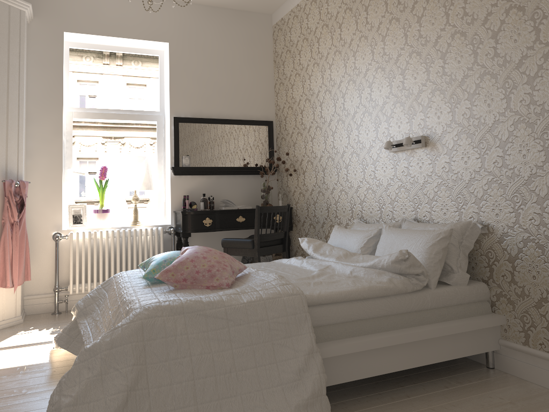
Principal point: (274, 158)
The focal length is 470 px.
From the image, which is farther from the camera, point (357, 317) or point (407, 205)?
point (407, 205)

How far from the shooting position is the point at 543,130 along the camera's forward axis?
2.21m

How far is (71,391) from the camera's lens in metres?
1.56

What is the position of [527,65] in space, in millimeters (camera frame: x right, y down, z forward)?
(1224, -450, 2285)

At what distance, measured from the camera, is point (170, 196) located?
4.55 metres

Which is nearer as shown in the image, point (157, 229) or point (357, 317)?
point (357, 317)

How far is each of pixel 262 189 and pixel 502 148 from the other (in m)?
2.61

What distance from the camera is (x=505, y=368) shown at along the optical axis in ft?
7.79

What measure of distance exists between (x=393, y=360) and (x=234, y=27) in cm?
377

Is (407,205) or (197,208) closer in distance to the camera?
(407,205)

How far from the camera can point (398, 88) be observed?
3.18m

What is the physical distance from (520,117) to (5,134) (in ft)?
11.7

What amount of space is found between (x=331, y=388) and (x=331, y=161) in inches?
80.9

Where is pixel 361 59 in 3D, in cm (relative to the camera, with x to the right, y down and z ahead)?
(66, -75, 359)

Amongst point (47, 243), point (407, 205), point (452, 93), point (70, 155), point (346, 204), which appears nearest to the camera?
point (452, 93)

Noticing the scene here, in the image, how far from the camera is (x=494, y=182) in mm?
2462

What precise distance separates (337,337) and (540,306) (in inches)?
38.7

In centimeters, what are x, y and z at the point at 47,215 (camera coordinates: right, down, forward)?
(-197, 50, 411)

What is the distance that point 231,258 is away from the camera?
2.36 meters

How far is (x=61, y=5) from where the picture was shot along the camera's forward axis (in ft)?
14.1

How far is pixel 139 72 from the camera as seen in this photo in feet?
15.8

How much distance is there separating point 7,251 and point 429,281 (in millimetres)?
3010

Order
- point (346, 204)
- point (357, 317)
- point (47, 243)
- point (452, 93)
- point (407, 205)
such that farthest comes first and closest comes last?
point (47, 243)
point (346, 204)
point (407, 205)
point (452, 93)
point (357, 317)
